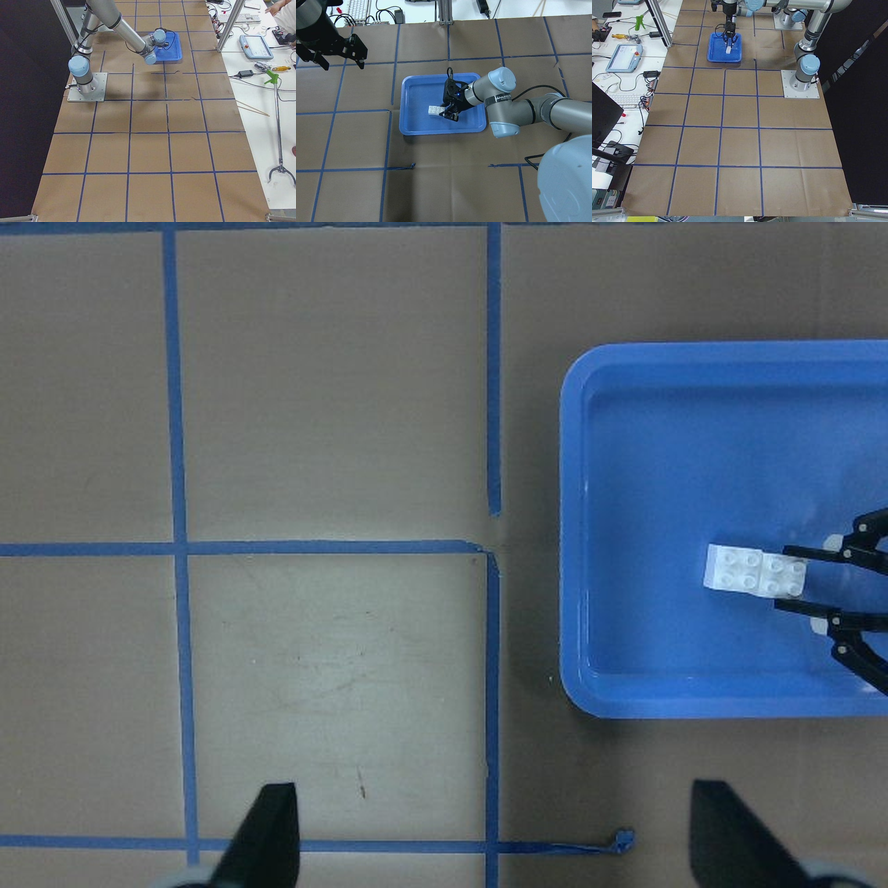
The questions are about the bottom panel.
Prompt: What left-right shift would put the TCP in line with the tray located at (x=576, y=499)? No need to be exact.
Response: right 0.08m

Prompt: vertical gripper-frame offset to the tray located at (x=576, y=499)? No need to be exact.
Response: up 0.06m

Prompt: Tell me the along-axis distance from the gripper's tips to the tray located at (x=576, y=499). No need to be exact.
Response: about 0.30m

